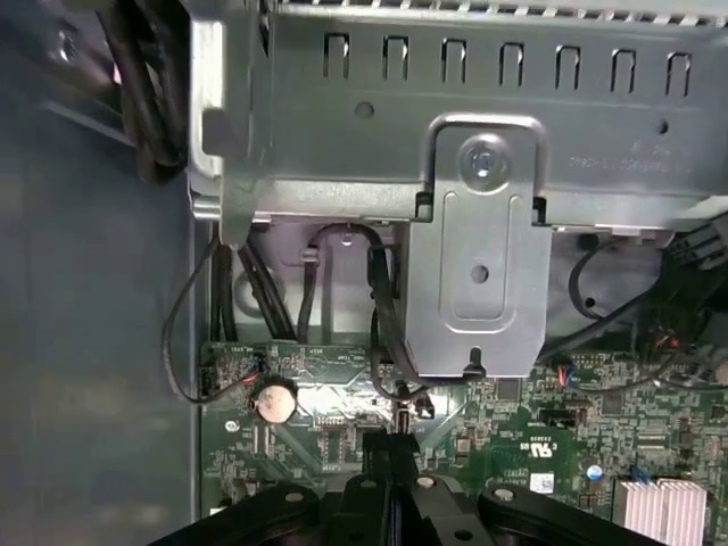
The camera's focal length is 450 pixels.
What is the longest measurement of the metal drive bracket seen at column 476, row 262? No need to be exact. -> about 9cm
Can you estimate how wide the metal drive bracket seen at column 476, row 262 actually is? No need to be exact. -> about 5cm
